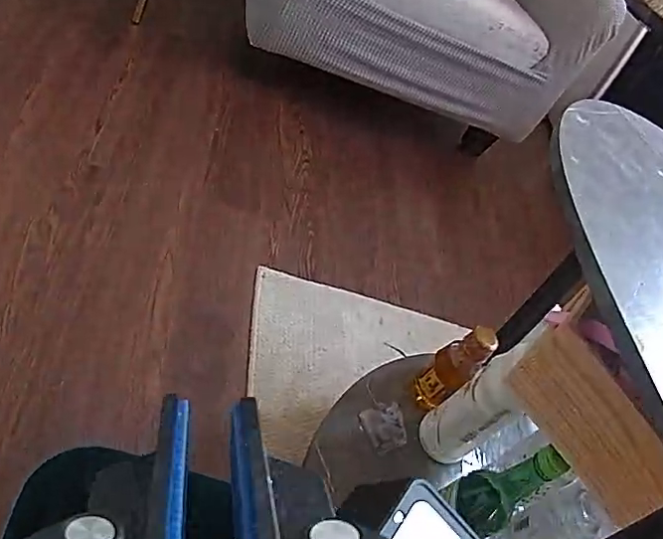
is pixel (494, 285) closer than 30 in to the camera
no

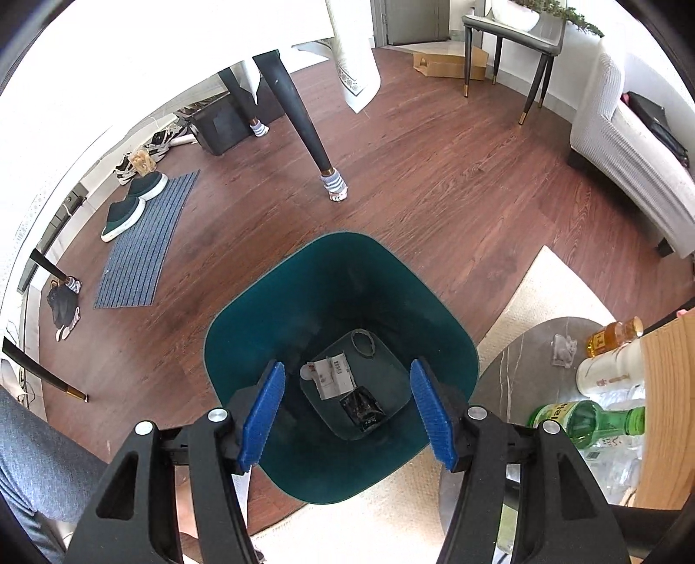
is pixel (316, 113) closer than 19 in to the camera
no

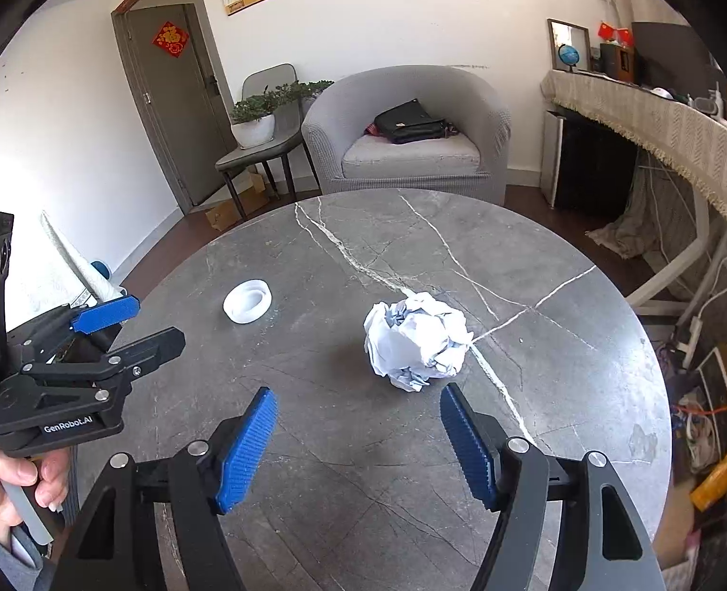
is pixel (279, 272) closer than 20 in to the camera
yes

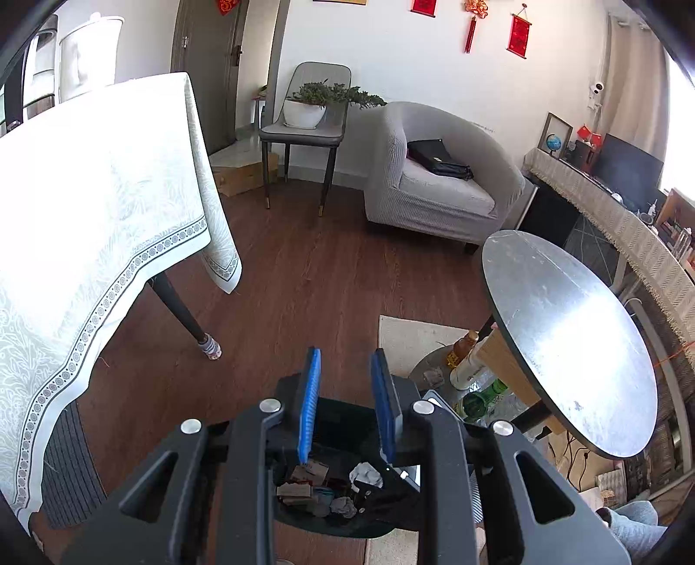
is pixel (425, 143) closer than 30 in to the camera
no

